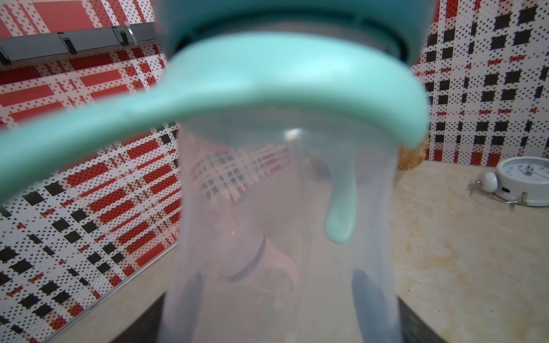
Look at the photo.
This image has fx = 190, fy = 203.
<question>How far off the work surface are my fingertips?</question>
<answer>22.7 cm</answer>
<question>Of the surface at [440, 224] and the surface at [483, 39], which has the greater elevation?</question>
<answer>the surface at [483, 39]</answer>
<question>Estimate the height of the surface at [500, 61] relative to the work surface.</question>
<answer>19.4 cm</answer>
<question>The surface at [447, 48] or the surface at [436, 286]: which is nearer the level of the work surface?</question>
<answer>the surface at [436, 286]</answer>
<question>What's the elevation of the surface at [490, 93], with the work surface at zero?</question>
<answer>13.3 cm</answer>
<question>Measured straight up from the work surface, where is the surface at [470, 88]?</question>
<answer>14.5 cm</answer>
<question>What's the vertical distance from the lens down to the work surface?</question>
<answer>31.2 cm</answer>
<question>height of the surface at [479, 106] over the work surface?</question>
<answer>10.6 cm</answer>
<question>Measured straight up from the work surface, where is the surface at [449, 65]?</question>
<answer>20.1 cm</answer>
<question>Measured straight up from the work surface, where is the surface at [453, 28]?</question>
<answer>27.1 cm</answer>
